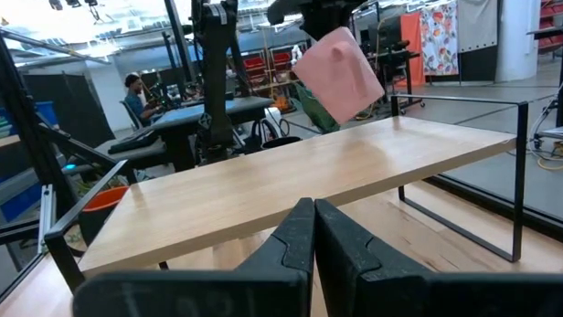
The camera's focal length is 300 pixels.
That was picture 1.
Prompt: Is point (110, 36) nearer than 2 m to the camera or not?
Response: Nope.

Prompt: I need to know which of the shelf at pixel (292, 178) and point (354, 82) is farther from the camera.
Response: point (354, 82)

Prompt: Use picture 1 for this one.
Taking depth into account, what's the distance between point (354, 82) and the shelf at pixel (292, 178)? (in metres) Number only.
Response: 0.15

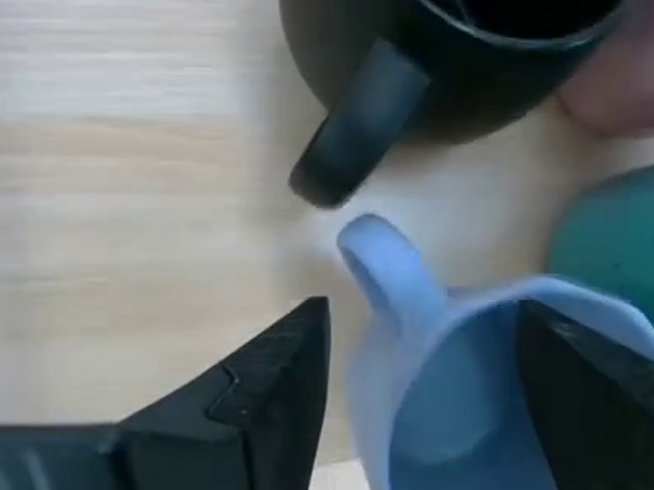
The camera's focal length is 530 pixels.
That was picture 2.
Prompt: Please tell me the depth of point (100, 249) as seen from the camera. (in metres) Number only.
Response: 0.21

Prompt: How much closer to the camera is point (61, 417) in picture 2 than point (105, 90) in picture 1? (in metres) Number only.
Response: 3.03

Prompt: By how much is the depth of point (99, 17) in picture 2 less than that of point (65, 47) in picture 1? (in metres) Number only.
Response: 2.85

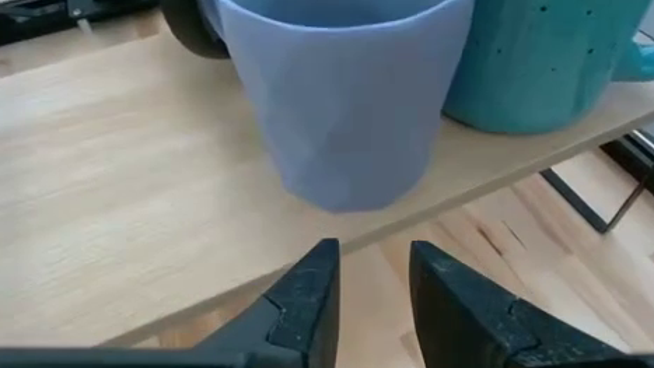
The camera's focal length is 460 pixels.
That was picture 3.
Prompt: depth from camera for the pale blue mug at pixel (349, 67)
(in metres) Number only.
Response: 0.14

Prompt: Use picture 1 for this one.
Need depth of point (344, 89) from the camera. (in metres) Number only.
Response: 0.38

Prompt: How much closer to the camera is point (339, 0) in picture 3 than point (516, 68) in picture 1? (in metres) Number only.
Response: 3.55

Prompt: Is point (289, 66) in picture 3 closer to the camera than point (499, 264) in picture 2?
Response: Yep.

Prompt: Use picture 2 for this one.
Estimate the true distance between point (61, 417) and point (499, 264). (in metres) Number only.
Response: 0.18

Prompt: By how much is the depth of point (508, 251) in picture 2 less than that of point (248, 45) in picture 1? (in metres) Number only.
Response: 3.16

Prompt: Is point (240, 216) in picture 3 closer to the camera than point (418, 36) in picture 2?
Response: Nope.

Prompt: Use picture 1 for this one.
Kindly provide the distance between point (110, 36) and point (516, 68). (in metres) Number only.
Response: 4.84

